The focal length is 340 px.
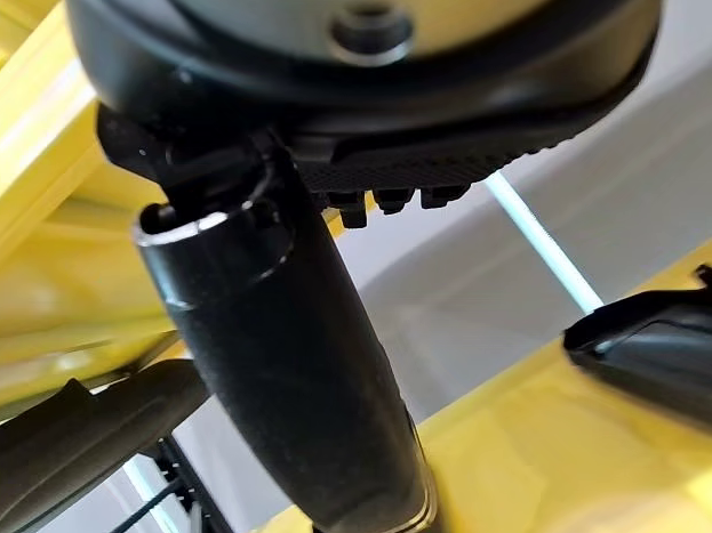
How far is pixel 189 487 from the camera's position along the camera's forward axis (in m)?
0.69

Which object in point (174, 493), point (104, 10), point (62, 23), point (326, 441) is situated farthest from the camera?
point (174, 493)

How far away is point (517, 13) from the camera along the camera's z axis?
0.04 meters

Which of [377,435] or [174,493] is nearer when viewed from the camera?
[377,435]

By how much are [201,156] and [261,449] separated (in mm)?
53

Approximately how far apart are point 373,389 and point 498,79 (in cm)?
5.7

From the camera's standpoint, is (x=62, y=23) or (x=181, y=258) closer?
(x=181, y=258)

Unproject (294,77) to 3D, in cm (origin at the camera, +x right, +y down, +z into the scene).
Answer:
(-0.9, -2.7, 5.0)

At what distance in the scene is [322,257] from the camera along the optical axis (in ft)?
0.20

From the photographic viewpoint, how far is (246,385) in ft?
0.20

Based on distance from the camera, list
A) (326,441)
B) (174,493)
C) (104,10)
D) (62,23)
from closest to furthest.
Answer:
(104,10) < (326,441) < (62,23) < (174,493)

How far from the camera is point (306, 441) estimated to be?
65mm

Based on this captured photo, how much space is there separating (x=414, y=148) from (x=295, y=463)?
6.4cm

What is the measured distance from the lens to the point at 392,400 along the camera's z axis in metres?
0.07

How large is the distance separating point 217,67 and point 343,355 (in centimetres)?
4.9

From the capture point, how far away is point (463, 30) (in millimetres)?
47

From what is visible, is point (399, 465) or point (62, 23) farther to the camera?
point (62, 23)

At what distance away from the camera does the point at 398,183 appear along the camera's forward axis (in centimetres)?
7.6

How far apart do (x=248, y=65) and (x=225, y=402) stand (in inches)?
2.19

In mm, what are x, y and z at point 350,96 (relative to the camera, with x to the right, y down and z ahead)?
(-1, -26, 53)

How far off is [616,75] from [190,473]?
0.87 meters

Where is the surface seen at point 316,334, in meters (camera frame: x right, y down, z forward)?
(-0.007, 0.012, 0.060)

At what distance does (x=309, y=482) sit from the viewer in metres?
0.07
